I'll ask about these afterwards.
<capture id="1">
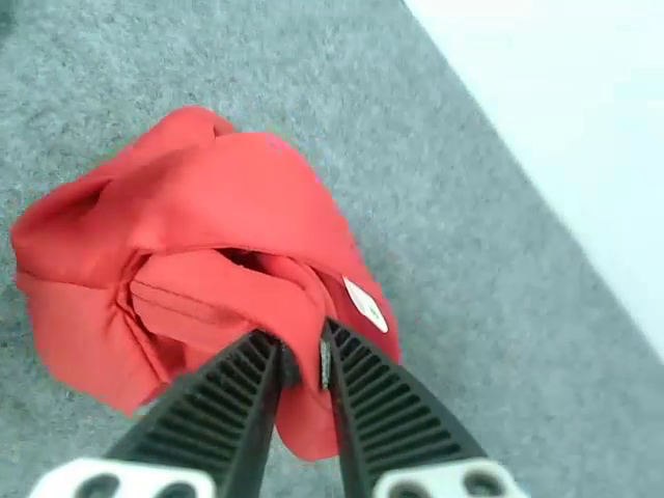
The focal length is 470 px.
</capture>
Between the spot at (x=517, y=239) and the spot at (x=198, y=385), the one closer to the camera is the spot at (x=198, y=385).
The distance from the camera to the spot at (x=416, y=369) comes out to 37.2 cm.
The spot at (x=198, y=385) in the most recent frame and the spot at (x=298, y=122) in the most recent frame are 30.0 cm apart.
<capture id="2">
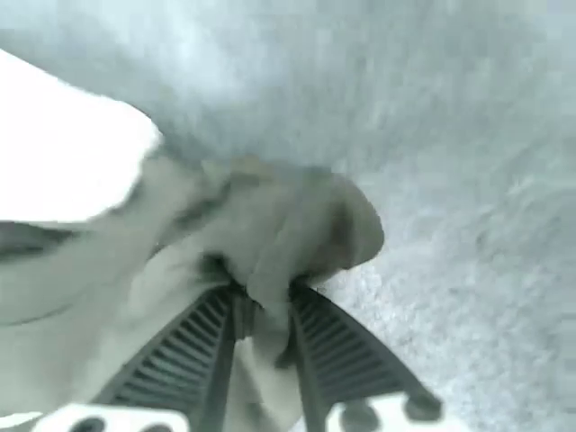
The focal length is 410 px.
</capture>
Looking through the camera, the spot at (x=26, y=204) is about 15.1 cm away.
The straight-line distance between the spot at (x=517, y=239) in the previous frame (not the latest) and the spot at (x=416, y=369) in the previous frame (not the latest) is 16.0 cm.
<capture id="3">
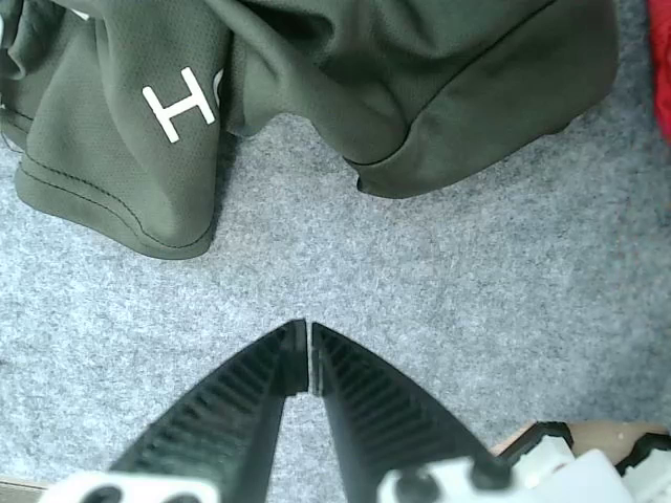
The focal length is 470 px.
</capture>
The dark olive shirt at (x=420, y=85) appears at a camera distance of 16.6 cm.
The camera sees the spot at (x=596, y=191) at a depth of 20.1 cm.
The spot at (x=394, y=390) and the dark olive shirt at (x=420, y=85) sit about 11.0 cm from each other.
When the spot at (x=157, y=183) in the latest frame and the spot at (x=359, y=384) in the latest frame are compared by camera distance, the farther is the spot at (x=157, y=183) in the latest frame.
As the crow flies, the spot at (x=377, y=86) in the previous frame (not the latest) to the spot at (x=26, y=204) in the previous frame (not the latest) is 13.8 cm.
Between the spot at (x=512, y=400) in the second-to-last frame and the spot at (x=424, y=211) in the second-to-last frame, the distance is 9.8 cm.
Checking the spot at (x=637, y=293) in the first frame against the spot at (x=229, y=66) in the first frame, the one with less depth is the spot at (x=229, y=66) in the first frame.
